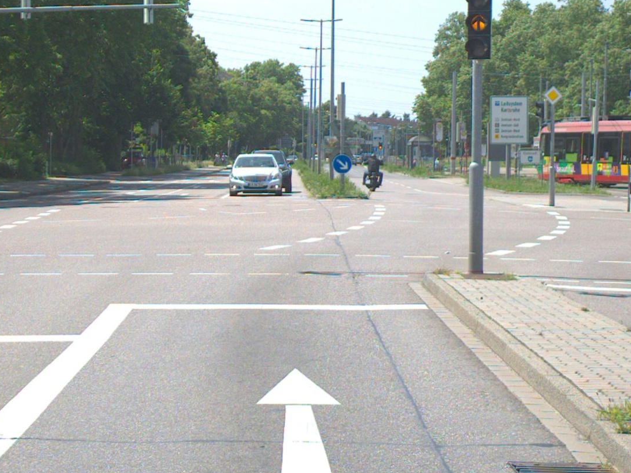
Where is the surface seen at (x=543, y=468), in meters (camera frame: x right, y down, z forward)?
(1.11, 1.12, 9.79)

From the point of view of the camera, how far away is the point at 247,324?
56.7 ft

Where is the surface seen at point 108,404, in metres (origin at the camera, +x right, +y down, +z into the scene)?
(-1.23, 1.00, 11.91)

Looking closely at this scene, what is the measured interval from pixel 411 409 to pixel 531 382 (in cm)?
159

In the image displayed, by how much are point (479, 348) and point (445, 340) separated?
0.63 m

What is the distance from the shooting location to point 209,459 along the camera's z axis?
9693mm

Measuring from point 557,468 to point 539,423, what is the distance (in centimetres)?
137

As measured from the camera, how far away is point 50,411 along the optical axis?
1160cm

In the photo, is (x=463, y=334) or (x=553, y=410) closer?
(x=553, y=410)

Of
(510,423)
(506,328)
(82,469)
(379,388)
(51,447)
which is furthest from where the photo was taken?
(506,328)

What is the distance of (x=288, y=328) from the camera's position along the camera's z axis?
55.8 feet

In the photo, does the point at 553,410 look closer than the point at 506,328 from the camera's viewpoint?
Yes

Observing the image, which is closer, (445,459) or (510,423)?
(445,459)

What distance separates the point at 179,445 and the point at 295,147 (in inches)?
2311

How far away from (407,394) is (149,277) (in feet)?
36.2

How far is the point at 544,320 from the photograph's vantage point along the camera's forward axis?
16.3 meters

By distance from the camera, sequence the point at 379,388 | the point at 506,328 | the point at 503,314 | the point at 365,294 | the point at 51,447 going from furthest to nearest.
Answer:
1. the point at 365,294
2. the point at 503,314
3. the point at 506,328
4. the point at 379,388
5. the point at 51,447

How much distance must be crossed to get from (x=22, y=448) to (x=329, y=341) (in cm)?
604

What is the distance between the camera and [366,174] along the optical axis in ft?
215

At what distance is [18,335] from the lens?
53.0ft

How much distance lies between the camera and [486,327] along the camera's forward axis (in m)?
16.7

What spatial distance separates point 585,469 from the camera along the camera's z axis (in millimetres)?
9585

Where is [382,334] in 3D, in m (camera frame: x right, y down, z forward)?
(0.55, 0.80, 16.53)
